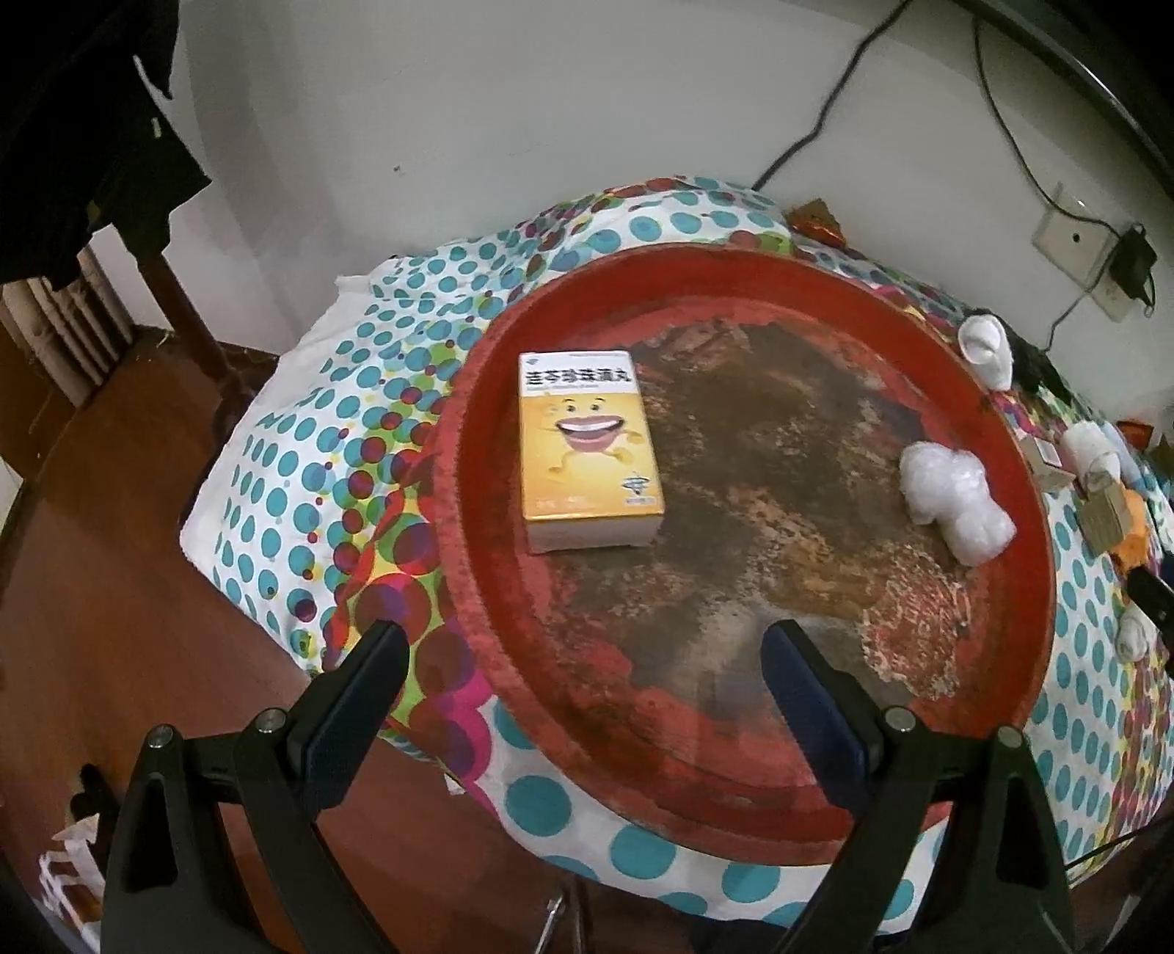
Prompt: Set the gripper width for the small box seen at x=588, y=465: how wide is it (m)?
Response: Roughly 0.051 m.

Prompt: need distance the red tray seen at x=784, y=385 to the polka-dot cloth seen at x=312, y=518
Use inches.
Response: It's about 13.9 in.

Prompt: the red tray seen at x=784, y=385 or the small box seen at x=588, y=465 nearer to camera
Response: It's the small box.

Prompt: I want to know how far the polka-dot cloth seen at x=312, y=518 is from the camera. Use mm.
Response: That's 317 mm.

